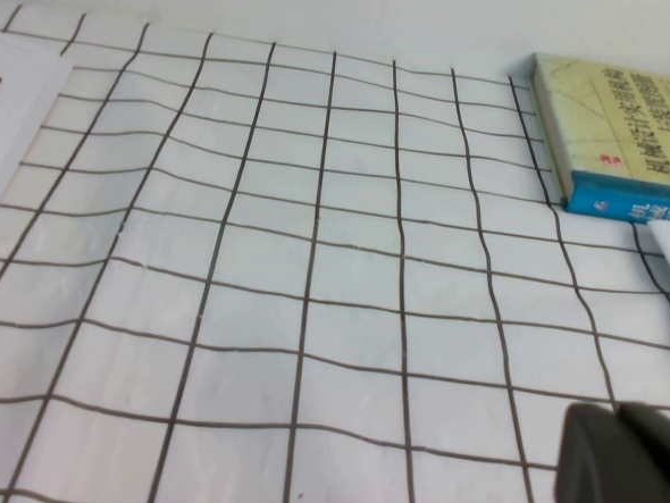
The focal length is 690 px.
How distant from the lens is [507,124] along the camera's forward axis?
20.02 inches

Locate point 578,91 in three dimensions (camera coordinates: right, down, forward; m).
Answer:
(0.178, -0.117, 0.510)

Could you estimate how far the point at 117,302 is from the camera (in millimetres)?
314

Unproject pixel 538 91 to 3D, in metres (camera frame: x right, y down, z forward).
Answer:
(0.155, -0.121, 0.529)

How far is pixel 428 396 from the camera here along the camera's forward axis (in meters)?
0.301

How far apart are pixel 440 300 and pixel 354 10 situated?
0.938ft

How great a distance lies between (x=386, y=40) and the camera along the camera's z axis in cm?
55.3

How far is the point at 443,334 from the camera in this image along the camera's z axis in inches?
13.05

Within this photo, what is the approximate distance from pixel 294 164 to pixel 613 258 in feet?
0.645

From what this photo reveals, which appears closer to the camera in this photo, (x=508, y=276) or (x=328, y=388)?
(x=328, y=388)

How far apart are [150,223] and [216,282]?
0.054m

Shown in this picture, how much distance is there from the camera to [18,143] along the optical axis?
1.318 feet

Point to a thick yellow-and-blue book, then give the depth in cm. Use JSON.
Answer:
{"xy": [625, 130], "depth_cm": 47.3}

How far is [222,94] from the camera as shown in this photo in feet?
1.575

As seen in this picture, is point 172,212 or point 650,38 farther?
point 650,38

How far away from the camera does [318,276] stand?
1.147 ft

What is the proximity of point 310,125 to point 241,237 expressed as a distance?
0.439ft

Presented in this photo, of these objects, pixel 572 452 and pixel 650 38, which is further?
pixel 650 38
